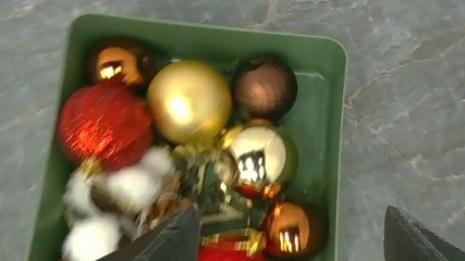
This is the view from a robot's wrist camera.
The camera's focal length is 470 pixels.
In the image, which direction should the glittery red bauble at (x=105, y=123) be nudged to increase its distance from the glossy gold bauble at (x=188, y=101), right or left?
=> left
Suppose a gust pushed the glossy gold bauble at (x=188, y=101) rightward in the camera's view. Would that bring it nearer to the glittery red bauble at (x=105, y=123) side to side?
=> no
